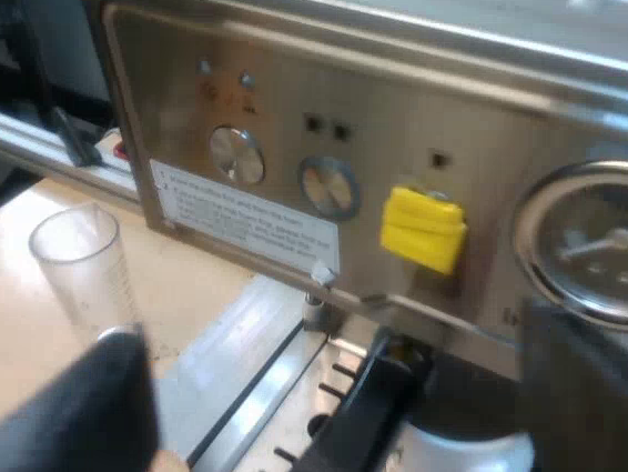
Which of the gauge and the pale tabletop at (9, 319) is the camera farther from? the pale tabletop
is the yellow block thinner than 2 inches across yes
What distance separates the white label strip from the camera, in inches? 8.4 inches
How far apart, point to point, are the yellow block at (422, 228) and the white label strip at (242, 219), in inches? 2.6 inches
Give me the depth of the yellow block. [inches] 6.7 inches
